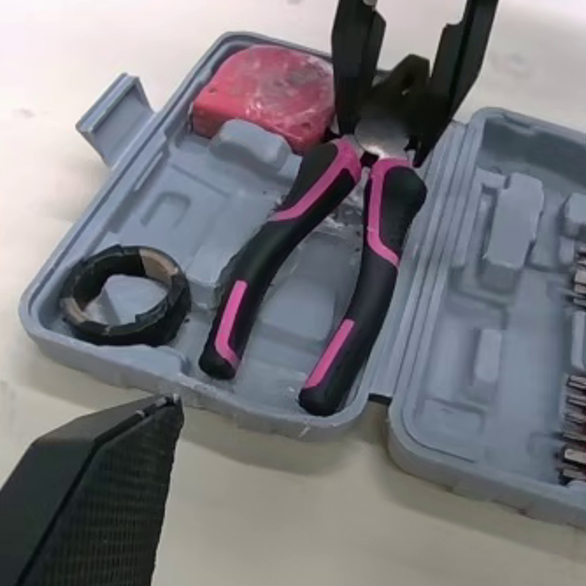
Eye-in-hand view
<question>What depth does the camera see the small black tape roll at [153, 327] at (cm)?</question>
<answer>~23.1 cm</answer>
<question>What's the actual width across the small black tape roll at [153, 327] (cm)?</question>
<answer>~4.3 cm</answer>
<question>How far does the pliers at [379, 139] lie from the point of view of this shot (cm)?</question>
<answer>~25.9 cm</answer>
